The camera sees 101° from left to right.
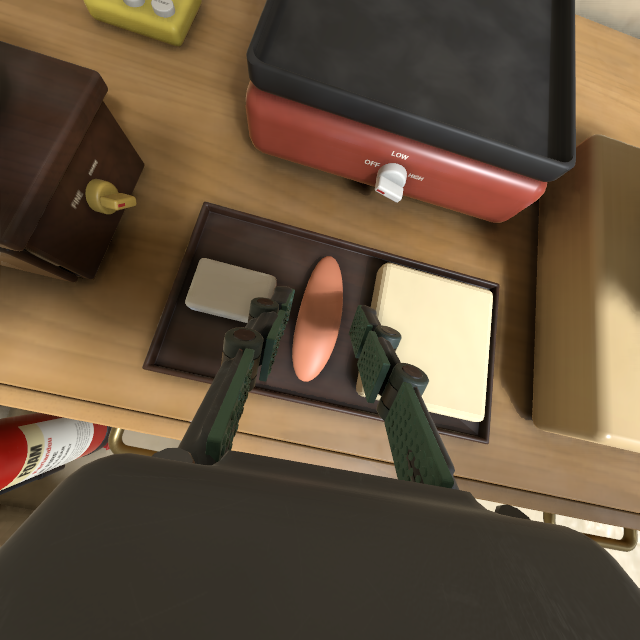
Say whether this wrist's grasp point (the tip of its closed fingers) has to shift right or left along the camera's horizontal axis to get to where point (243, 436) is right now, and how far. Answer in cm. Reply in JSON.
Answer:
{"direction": "left", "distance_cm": 6.1}

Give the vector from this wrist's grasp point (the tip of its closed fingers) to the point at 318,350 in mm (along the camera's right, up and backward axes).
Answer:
(-3, -20, -28)

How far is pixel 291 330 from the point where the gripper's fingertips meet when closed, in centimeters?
5.0

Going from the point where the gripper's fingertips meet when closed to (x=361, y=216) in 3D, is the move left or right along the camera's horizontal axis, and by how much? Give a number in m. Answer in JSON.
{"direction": "right", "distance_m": 0.037}

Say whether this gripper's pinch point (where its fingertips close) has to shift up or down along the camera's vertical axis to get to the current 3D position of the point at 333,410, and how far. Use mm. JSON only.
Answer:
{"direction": "down", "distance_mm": 65}

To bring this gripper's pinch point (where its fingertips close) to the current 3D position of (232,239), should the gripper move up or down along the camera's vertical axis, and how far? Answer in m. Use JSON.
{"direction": "up", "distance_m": 0.071}

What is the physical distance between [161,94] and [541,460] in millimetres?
470

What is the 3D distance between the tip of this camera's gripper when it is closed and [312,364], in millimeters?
42

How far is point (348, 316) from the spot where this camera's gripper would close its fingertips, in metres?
0.06

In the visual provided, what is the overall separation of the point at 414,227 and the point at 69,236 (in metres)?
0.27

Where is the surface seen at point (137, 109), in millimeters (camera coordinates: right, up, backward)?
(-164, 190, -238)

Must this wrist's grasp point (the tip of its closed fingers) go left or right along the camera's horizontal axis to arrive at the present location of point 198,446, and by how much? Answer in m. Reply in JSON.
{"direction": "left", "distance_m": 0.033}

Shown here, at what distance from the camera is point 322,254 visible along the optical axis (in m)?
0.23

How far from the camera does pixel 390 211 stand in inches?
9.99

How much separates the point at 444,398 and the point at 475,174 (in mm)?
174

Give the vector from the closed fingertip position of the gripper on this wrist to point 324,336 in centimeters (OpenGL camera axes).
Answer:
(0.2, -0.9, -2.9)

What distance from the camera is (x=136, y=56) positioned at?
0.25 meters

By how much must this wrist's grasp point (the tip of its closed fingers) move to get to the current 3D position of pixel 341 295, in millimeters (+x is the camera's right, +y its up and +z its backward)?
(16, 23, -42)

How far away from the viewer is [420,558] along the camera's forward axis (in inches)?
1.46

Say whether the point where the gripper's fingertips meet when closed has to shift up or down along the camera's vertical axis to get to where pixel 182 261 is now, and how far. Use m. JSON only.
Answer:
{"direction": "up", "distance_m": 0.048}
